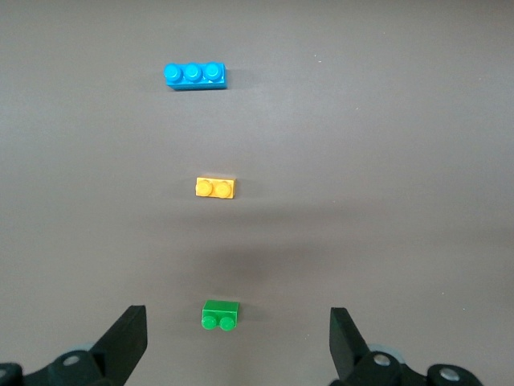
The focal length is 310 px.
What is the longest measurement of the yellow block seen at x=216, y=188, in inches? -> 2.6 in
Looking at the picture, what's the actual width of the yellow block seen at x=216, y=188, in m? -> 0.032 m
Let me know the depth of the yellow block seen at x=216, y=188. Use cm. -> 51.9 cm
